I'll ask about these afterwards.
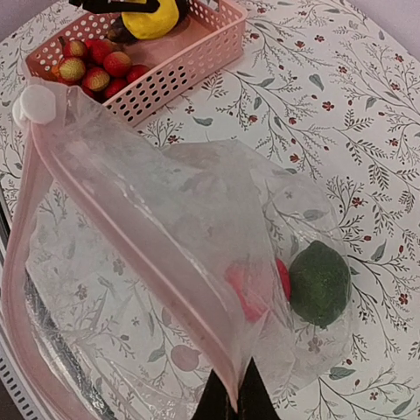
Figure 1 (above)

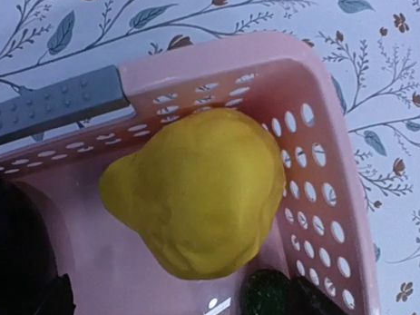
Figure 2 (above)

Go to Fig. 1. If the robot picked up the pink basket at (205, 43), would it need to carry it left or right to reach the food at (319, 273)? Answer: Right
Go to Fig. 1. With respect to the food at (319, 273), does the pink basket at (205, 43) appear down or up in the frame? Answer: Up
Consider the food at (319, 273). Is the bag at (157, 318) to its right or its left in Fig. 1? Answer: Left
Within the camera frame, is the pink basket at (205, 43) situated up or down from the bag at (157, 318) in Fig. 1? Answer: Up
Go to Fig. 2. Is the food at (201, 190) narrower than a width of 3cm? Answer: No
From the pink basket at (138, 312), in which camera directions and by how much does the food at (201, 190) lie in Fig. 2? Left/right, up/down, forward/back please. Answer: 3cm right; 8cm up; 6cm back
